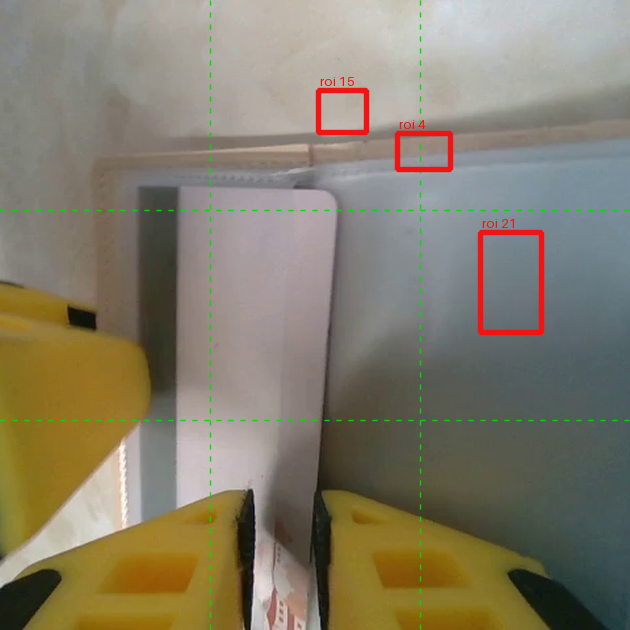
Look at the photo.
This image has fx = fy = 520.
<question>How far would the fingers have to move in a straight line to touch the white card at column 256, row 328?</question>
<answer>Distance is 1.4in.</answer>
